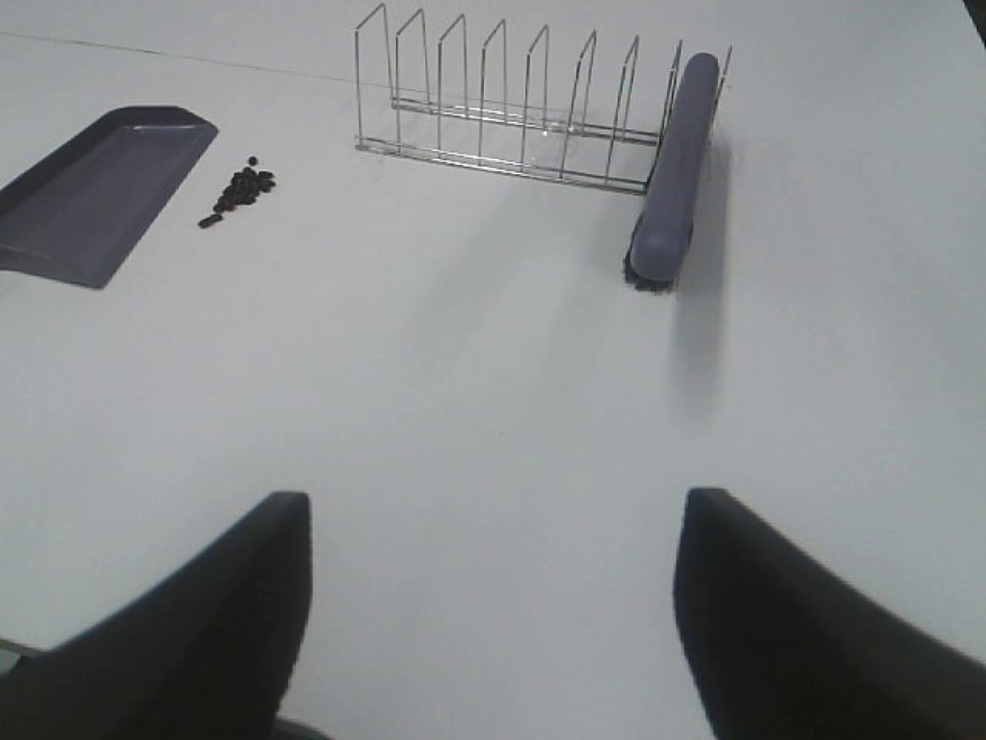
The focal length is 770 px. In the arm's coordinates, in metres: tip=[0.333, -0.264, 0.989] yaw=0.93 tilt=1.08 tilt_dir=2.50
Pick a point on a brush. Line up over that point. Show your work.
Brush: pixel (674, 162)
Where the gripper would land: below the picture
Offset right in the picture: about 0.126 m
Offset up in the picture: about 0.357 m
Picture right, in the arm's axes = (cos(yaw), sin(yaw)) = (cos(0.93), sin(0.93)) = (0.598, 0.802)
Picture up, in the arm's axes = (-sin(yaw), cos(yaw)) = (-0.802, 0.598)
Move = offset right * picture right + offset up * picture up = 0.126 * (0.598, 0.802) + 0.357 * (-0.802, 0.598) = (-0.211, 0.315) m
Target = tip + move = (0.333, -0.264) + (-0.211, 0.315) = (0.122, 0.051) m
Length of the move = sqrt((-0.211)^2 + 0.315^2) = 0.379 m
Lined up before moving (within 0.02 m)? 0.379 >= 0.02, so no
